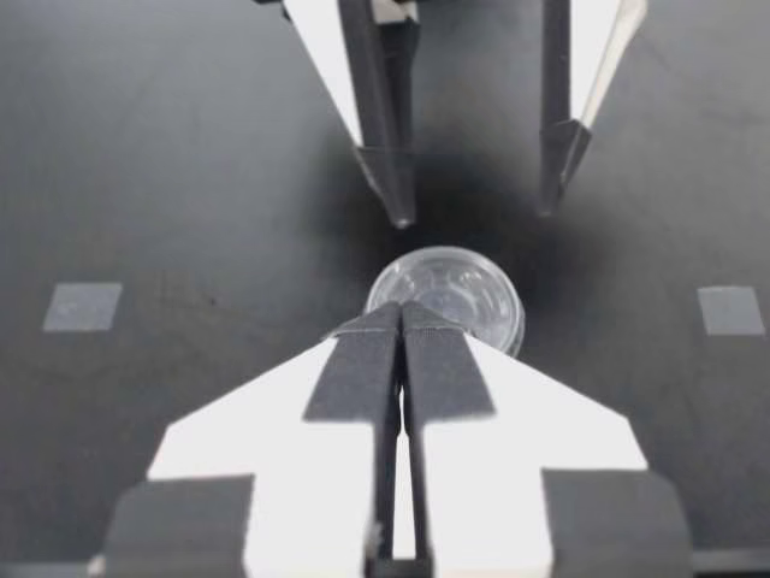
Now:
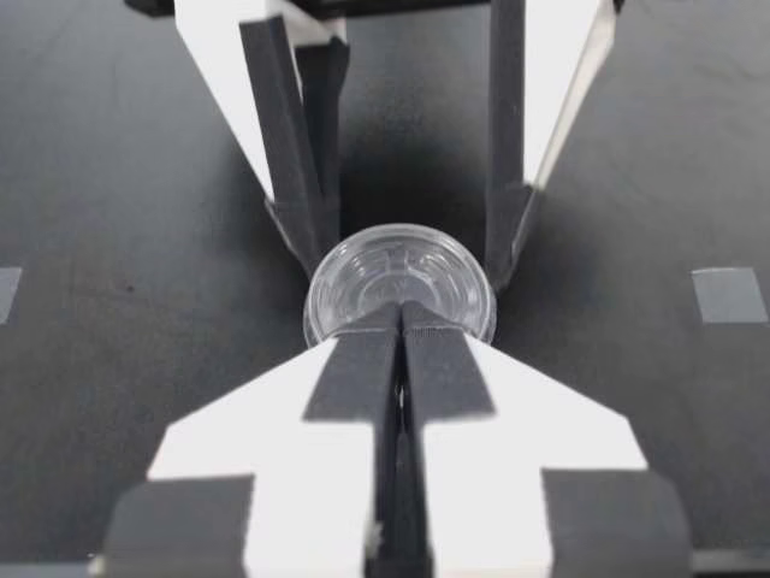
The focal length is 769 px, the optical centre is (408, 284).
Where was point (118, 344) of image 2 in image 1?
[202, 349]
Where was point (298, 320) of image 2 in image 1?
hidden
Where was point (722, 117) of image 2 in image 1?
[731, 150]
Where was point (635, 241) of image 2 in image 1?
[648, 262]
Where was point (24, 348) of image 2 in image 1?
[125, 351]
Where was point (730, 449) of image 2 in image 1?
[727, 445]
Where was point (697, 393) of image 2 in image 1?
[699, 395]
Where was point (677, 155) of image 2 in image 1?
[689, 185]
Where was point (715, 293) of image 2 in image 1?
[718, 308]
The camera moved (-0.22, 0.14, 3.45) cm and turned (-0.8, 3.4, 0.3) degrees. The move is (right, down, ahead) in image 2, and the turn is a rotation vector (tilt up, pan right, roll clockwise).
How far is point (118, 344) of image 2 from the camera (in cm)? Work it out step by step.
Match in image 1: (202, 349)
Lens distortion: small
Corrected for the turn = (202, 349) rotated by (0.8, -3.4, -0.3) degrees = (153, 340)
Shift in x = 153 - 118 = 35 px
Pixels from centre = 153 - 408 = -255 px
Depth = (focal length * move right - pixels from centre * move ahead) / shift = (769 * (-0.22) - (-255) * 3.45) / 35 = (-169.18 - (-879.75)) / 35 = 710.57 / 35 = 20.3 cm
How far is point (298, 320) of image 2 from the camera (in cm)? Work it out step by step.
Match in image 1: hidden, so can't triangulate
Depth by eye ~ 21.1 cm
